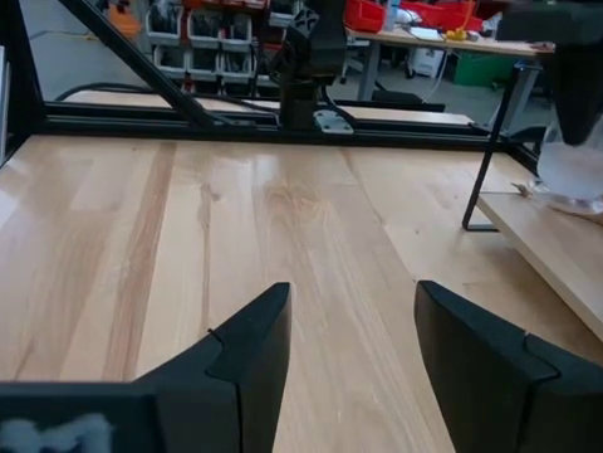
> What's the remaining forward stroke to the wooden board at x=583, y=258 (centimeters)?
23.9
> Gripper needs to go left or right to reach the wooden board at x=583, y=258?
right
